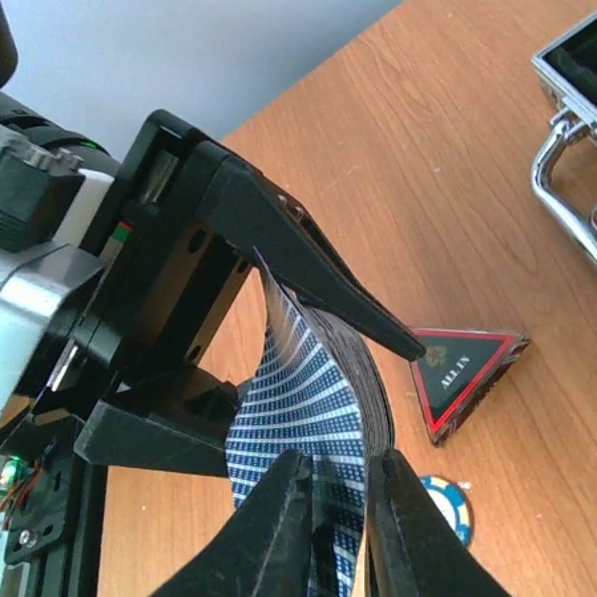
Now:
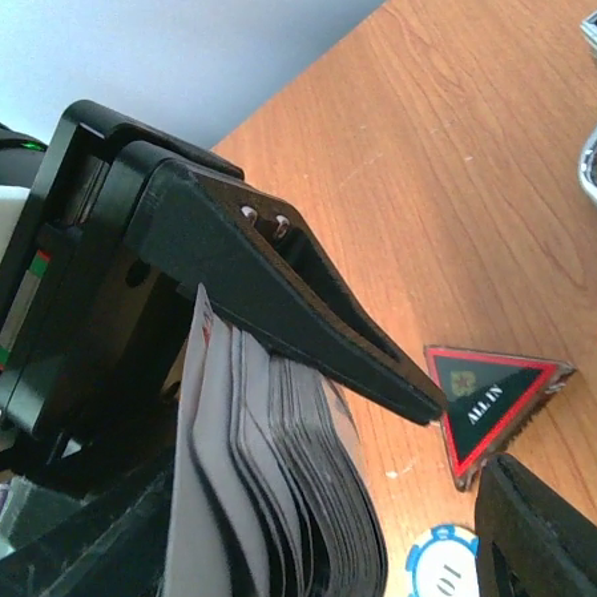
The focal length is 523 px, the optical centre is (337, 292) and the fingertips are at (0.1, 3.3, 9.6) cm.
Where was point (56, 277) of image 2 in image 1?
[137, 241]
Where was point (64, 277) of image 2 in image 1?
[143, 241]
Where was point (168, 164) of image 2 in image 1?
[231, 158]
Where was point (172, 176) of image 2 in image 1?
[234, 167]
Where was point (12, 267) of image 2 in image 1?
[97, 234]
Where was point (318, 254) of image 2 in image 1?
[323, 238]
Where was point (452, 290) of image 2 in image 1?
[424, 280]
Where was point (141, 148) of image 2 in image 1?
[208, 146]
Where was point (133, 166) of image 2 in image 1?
[204, 159]
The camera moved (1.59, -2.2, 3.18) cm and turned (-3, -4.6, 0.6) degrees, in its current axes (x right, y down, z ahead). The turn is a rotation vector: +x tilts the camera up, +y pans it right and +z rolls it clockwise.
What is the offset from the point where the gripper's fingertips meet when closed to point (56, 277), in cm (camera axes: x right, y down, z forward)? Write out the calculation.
In image 1: (137, 241)
Lens distortion: small
Without the rotation = (137, 241) rotated by (3, 4.6, -0.6) degrees = (182, 217)
Parallax in x = 182 − 56 = 126 px
Pixels from centre = 182 − 337 = -155 px
Depth = (focal length × move right − pixels from centre × move ahead) ÷ parallax = (523 × 1.59 − (-155) × 3.18) ÷ 126 = (831.57 − (-492.9)) ÷ 126 = 1324.47 ÷ 126 = 10.5 cm
Right of the camera = (x − centre x) × depth ÷ focal length = (56 − 337) × 10.5 ÷ 523 = -5.6 cm
Down from the camera = (y − centre y) × depth ÷ focal length = (277 − 292) × 10.5 ÷ 523 = -0.3 cm
Offset = (right, down, depth) − fingertips = (-5.6, -0.3, 10.5) − (0.1, 3.3, 9.6) = (-5.7, -3.6, 0.9) cm
Between the fingers? no
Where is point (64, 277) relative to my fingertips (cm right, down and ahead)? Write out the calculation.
In image 1: (143, 241)
Lens distortion: small
Without the rotation = (143, 241) rotated by (3, 4.6, -0.6) degrees = (188, 217)
Parallax in x = 188 − 64 = 124 px
Pixels from centre = 188 − 337 = -149 px
Depth = (focal length × move right − pixels from centre × move ahead) ÷ parallax = (523 × 1.59 − (-149) × 3.18) ÷ 124 = (831.57 − (-473.82)) ÷ 124 = 1305.39 ÷ 124 = 10.5 cm
Right of the camera = (x − centre x) × depth ÷ focal length = (64 − 337) × 10.5 ÷ 523 = -5.5 cm
Down from the camera = (y − centre y) × depth ÷ focal length = (277 − 292) × 10.5 ÷ 523 = -0.3 cm
Offset = (right, down, depth) − fingertips = (-5.5, -0.3, 10.5) − (0.1, 3.3, 9.6) = (-5.6, -3.6, 0.9) cm
Between the fingers? no
